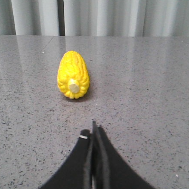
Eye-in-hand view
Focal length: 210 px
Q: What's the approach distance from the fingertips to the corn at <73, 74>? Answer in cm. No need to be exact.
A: 20 centimeters
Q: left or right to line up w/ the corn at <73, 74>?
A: left
